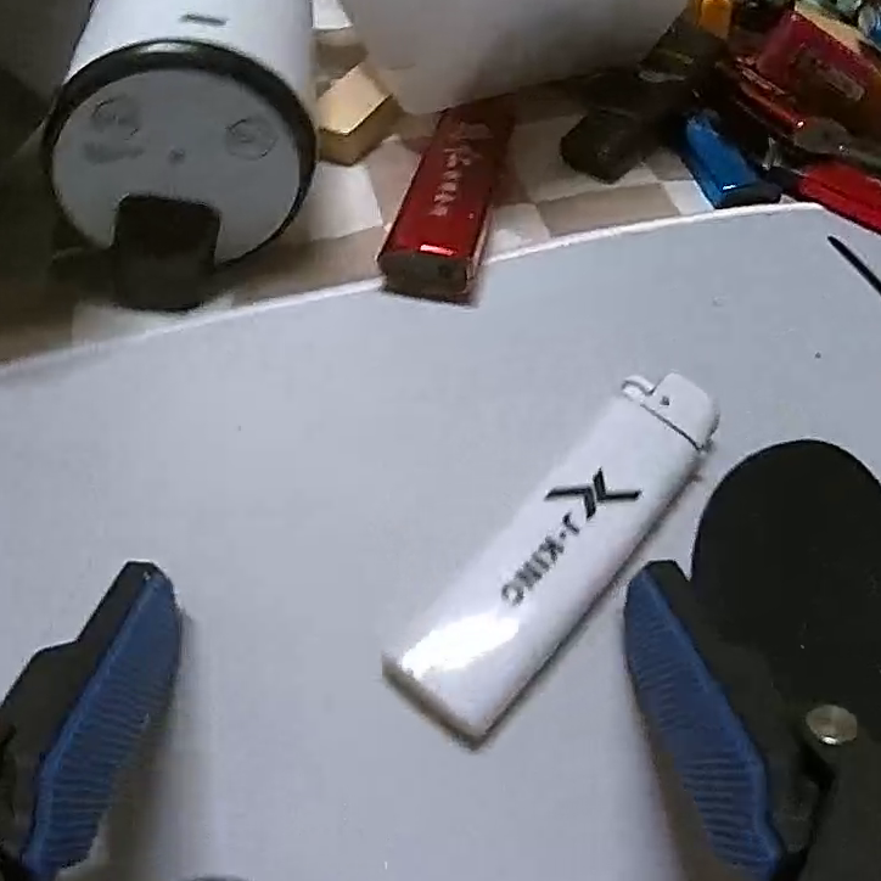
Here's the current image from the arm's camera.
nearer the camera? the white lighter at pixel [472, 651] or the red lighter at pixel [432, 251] white lighter
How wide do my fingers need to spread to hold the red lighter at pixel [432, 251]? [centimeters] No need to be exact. 2
